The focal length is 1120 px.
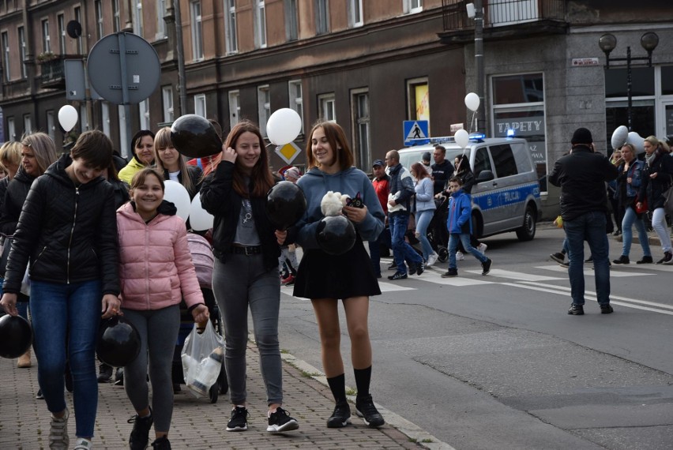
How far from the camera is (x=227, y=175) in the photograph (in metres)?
6.37

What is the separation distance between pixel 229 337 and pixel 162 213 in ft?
3.18

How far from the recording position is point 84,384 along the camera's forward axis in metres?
5.83

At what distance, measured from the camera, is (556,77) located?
27.4 m

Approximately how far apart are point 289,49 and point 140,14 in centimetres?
1237

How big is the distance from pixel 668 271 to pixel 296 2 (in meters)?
22.4

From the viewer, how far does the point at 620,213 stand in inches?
802

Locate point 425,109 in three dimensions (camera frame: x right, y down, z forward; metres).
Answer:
(2.41, -3.14, 30.28)

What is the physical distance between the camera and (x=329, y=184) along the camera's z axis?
21.8 ft

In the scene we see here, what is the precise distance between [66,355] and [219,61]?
112 ft

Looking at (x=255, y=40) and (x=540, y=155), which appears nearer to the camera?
(x=540, y=155)

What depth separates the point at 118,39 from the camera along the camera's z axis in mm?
10383

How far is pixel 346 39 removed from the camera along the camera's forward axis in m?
32.9

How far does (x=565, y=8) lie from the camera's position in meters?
27.2

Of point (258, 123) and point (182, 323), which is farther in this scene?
point (258, 123)

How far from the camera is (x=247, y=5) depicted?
125 ft

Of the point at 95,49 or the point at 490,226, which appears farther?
the point at 490,226

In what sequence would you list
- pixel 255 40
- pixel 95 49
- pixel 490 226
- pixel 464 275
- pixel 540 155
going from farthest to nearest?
1. pixel 255 40
2. pixel 540 155
3. pixel 490 226
4. pixel 464 275
5. pixel 95 49

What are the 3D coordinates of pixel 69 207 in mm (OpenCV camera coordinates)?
(-1389, -93, 5809)

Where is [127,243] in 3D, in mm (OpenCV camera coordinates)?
(-1112, 99, 5934)

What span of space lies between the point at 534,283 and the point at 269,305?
8.82 m

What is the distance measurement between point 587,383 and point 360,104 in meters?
25.9

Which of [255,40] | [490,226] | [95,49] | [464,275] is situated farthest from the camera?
[255,40]
